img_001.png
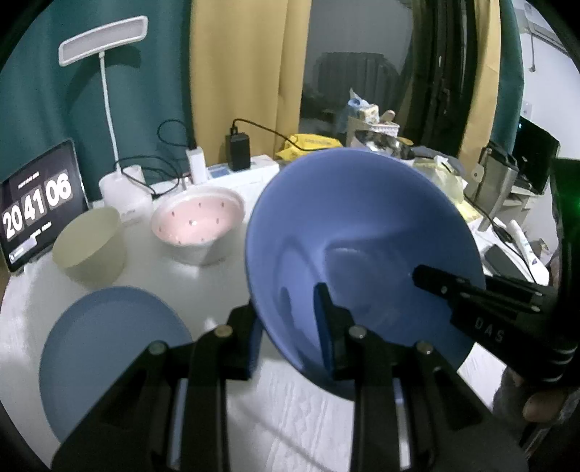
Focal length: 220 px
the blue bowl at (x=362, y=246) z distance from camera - 7.6 in
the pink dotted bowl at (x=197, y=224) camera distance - 11.9 in
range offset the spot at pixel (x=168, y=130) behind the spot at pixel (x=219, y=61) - 3.0 in
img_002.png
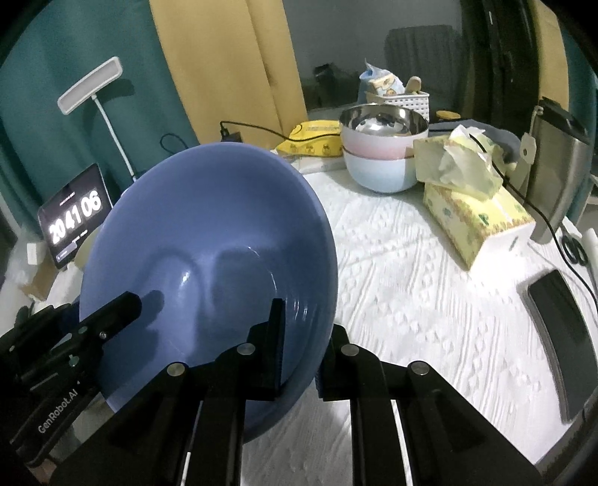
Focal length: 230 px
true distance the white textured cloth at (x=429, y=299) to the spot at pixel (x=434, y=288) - 0.5 in
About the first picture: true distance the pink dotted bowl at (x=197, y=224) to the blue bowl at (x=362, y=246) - 8.9 in
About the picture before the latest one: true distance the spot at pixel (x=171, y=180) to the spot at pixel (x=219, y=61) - 10.1 in
